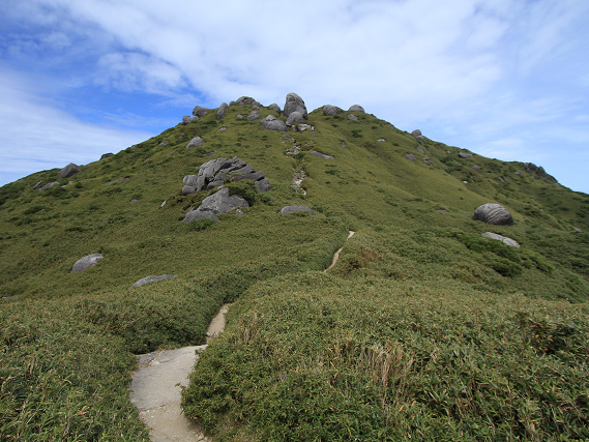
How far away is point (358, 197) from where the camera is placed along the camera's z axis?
1672 inches

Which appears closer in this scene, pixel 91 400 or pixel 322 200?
pixel 91 400

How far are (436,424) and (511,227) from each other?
40.1m

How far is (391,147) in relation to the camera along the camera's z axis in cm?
7021

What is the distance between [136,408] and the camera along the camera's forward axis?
735 cm

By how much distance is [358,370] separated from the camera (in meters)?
6.72

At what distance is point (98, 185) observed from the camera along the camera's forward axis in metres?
45.6

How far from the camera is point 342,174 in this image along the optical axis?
49.8 metres

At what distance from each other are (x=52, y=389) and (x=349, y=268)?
56.0 feet

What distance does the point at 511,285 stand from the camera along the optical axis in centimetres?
2075

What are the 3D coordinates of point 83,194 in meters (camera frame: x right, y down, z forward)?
(-32.51, -4.16, 42.50)

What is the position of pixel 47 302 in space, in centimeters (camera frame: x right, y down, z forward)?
(-1103, 363, 1226)

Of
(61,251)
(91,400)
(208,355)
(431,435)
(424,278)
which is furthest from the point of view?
(61,251)

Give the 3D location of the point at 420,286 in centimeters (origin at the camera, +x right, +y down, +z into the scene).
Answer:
(685, 355, 1575)

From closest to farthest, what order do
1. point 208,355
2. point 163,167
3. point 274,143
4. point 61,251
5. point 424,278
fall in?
1. point 208,355
2. point 424,278
3. point 61,251
4. point 163,167
5. point 274,143

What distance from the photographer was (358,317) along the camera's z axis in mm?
9168

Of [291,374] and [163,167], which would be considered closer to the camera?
[291,374]

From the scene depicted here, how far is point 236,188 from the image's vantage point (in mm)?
35192

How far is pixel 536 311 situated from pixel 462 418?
16.7 ft

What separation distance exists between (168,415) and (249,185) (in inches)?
1204

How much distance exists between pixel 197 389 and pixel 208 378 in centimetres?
39

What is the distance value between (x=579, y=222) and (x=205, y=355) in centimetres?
9035

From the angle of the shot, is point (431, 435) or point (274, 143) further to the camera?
point (274, 143)
